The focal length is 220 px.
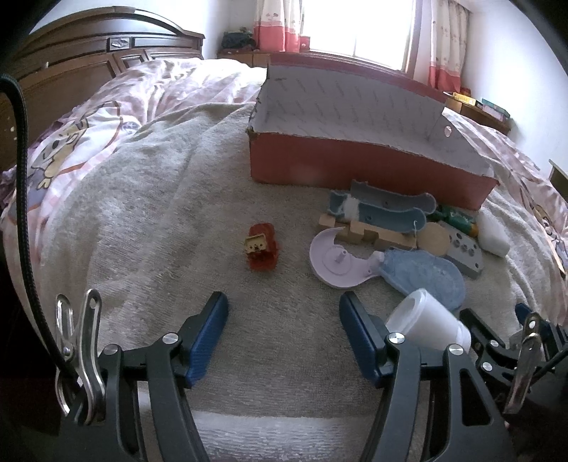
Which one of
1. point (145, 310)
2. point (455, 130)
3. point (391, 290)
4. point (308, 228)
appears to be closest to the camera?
point (145, 310)

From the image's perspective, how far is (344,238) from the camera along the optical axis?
149 mm

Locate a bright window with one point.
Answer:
(355, 25)

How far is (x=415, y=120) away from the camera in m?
0.253

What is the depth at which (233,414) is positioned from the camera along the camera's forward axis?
0.264 feet

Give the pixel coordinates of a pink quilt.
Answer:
(117, 106)

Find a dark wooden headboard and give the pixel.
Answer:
(92,53)

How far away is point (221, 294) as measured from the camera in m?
0.108

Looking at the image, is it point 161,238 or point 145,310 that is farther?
point 161,238

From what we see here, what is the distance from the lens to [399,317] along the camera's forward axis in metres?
0.099

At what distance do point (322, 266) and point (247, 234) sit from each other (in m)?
0.055

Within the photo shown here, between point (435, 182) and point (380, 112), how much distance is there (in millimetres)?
167

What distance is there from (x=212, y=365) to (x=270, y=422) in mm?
42

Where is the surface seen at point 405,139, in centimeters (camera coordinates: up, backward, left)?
(14.9, -26.7, -18.2)

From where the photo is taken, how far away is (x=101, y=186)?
150 mm

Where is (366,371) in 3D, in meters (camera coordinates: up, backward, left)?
(-0.051, -0.068, -0.031)

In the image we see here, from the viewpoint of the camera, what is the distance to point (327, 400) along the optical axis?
0.088 m

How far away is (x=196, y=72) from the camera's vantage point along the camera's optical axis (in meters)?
0.528

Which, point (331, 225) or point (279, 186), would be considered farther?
point (279, 186)

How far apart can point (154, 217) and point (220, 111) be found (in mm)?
225
